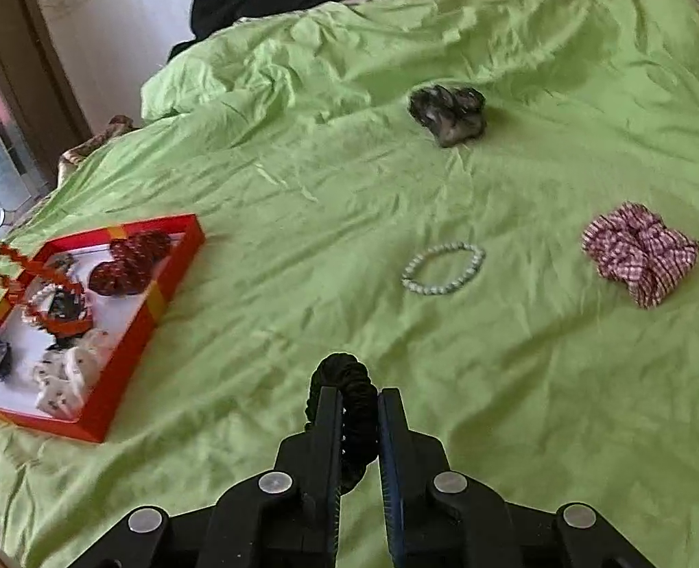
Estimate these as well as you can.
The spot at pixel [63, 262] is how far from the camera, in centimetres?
about 46.3 cm
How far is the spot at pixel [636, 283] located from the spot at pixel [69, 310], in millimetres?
about 472 mm
